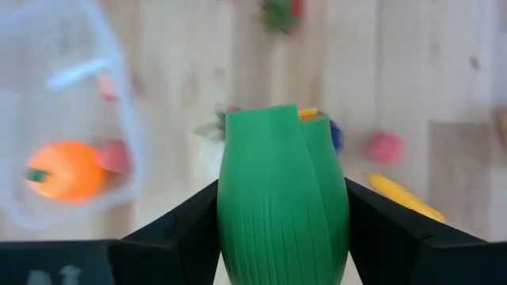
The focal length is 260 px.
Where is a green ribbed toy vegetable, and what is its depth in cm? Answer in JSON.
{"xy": [283, 201], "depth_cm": 7.4}
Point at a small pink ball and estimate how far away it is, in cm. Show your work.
Position in the image: (386, 146)
Opposite edges: (381, 162), (388, 134)
Size in pixels = √((388 − 381)² + (162 − 134)²) = 29 px
Real size ≈ 2.4 cm
Depth = focal length × real size ÷ size in pixels = 260 × 2.4 ÷ 29 = 21.5 cm
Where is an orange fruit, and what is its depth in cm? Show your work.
Position in the image: (66, 175)
Opposite edges: (66, 141), (66, 200)
Size in pixels = 200 − 141 = 59 px
Real size ≈ 4.8 cm
Depth = focal length × real size ÷ size in pixels = 260 × 4.8 ÷ 59 = 21.2 cm
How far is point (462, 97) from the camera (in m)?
0.21
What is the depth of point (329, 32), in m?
0.22
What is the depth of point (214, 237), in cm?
8.3
